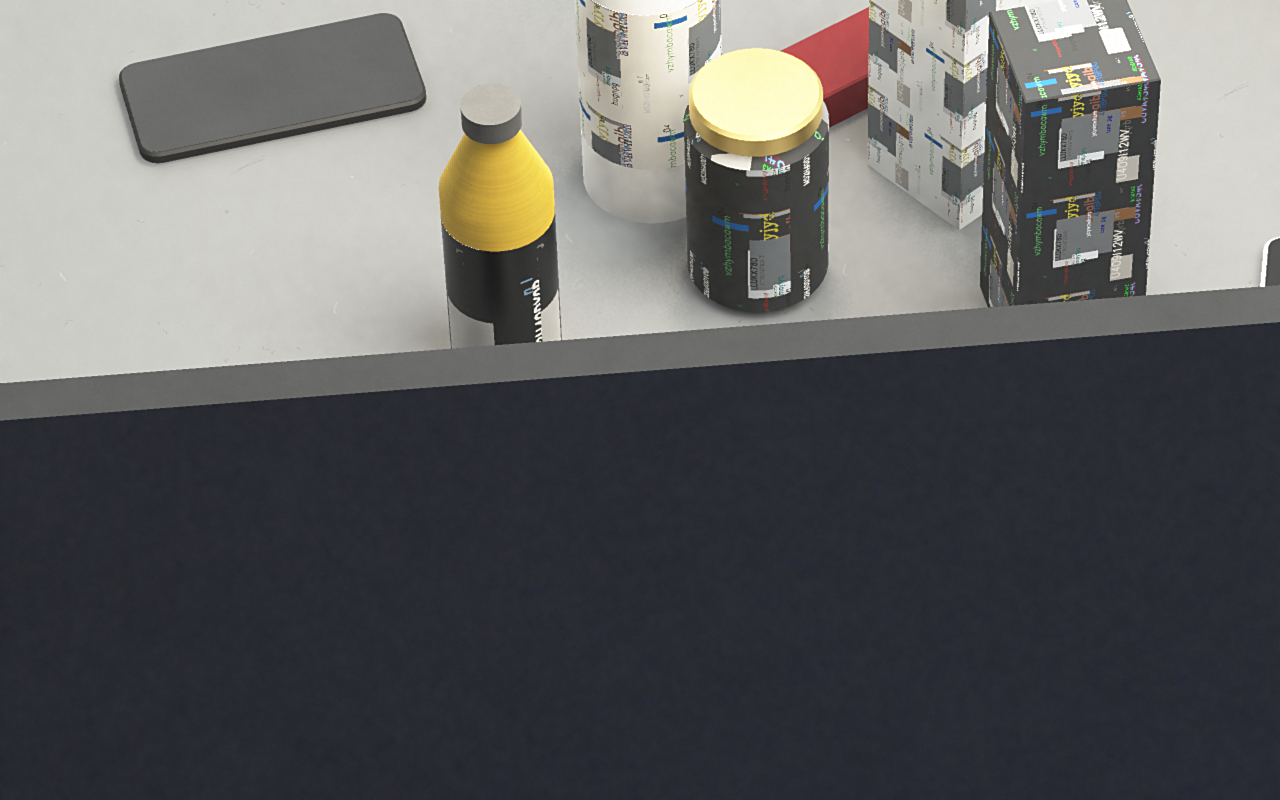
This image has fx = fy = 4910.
From where this photo was taken, how far away is the box at 1067,154? No need to be exact. Reply in plain English.
243 cm, roughly.
From where this photo was taken, how far away is the jar at 757,180? No need to be exact. Reply in plain English.
250 cm, roughly.
From where this photo was taken, how far away is the bottle at 498,229? No need to be exact. Reply in plain English.
245 cm, roughly.
From where this photo was taken, how far away is the phone at 271,87? No need to be exact. Reply in plain English.
270 cm, roughly.
